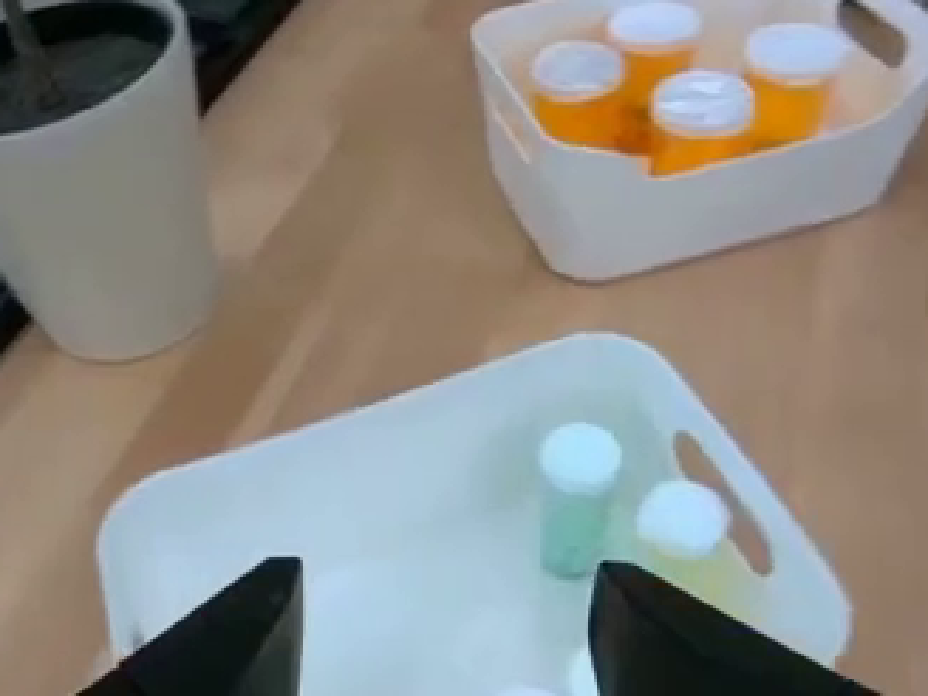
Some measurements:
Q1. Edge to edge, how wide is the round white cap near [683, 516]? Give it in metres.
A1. 0.026 m or so.

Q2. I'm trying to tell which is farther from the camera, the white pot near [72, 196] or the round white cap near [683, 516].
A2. The more distant is the white pot.

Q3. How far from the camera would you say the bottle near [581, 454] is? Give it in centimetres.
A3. The depth is 31.1 cm.

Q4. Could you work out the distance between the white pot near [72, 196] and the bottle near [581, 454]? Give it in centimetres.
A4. The distance is about 22.9 cm.

